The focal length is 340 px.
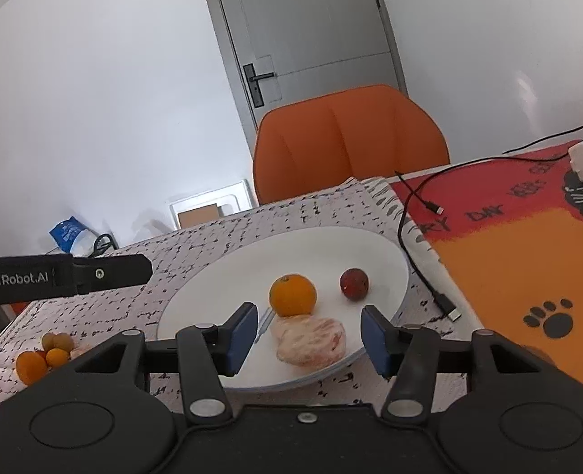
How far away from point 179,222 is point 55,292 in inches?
71.19

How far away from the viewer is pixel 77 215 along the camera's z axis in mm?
1877

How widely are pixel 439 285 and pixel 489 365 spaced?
195 mm

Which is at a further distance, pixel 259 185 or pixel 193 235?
pixel 259 185

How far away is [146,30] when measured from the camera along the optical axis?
145.8 centimetres

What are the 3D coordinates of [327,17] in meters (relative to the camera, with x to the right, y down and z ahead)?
(0.172, -1.122, 1.460)

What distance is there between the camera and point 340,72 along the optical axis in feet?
5.170

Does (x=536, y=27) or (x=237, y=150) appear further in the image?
(x=237, y=150)

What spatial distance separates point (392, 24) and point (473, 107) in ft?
2.601

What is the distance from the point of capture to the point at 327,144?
2.664 feet

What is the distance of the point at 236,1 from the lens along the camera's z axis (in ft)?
4.647

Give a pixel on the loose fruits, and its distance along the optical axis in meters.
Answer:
(45, 354), 0.305 meters

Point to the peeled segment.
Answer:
(311, 340)

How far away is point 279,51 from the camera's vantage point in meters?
1.534

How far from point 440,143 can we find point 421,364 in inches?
30.87

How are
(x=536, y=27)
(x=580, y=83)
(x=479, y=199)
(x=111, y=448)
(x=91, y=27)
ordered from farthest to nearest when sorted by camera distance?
(x=91, y=27) → (x=536, y=27) → (x=580, y=83) → (x=479, y=199) → (x=111, y=448)

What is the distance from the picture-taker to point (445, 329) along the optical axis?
21.2 cm

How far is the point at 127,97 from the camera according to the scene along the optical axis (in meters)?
1.608

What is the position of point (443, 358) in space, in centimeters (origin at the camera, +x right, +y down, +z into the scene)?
(4.2, 3.4, 8.3)
